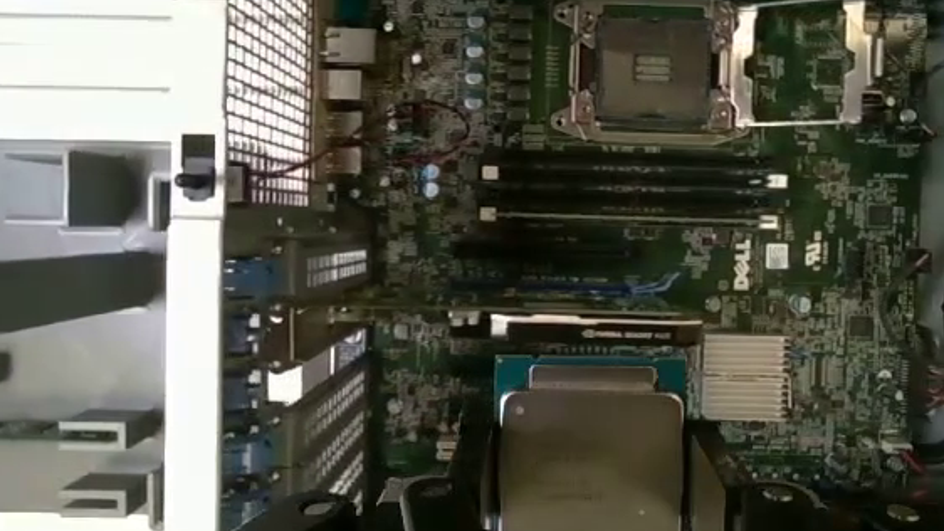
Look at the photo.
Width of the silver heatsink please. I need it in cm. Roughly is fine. About 5 centimetres.
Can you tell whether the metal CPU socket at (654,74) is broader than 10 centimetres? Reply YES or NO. NO.
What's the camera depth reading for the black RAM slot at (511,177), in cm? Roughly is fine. About 34 centimetres.
